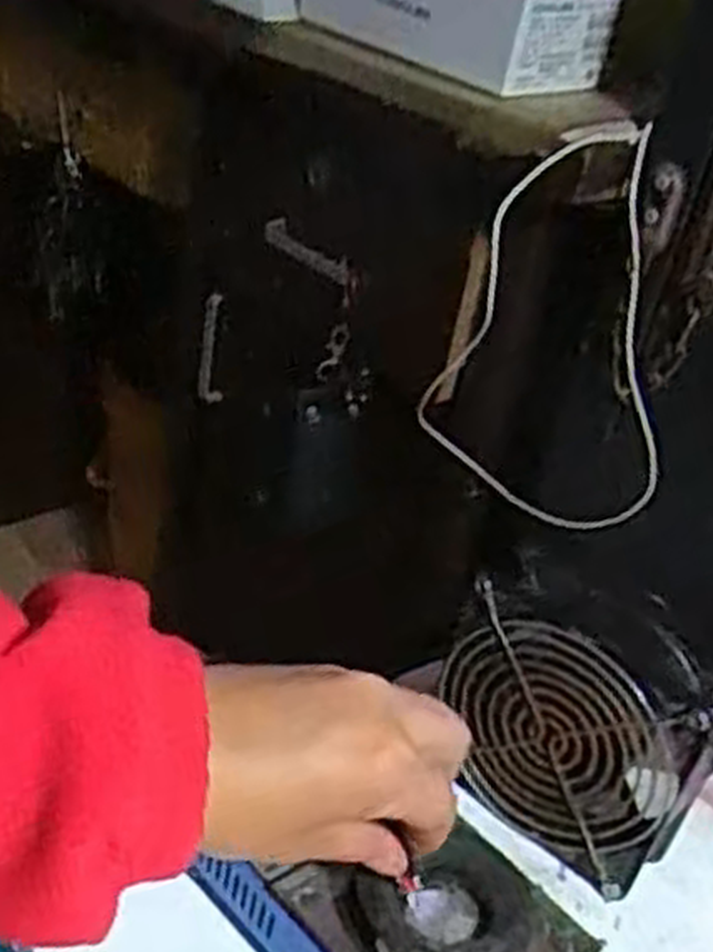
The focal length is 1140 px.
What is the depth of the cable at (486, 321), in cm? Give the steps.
Edges: (582, 133), (594, 533)
True size: about 22.7 cm
Size in the image = sqrt((594 - 582)^2 + (533 - 133)^2) = 400 px
Distance from the camera = focal length * true size / size in the image = 1140 * 22.7 / 400 = 64.7 cm
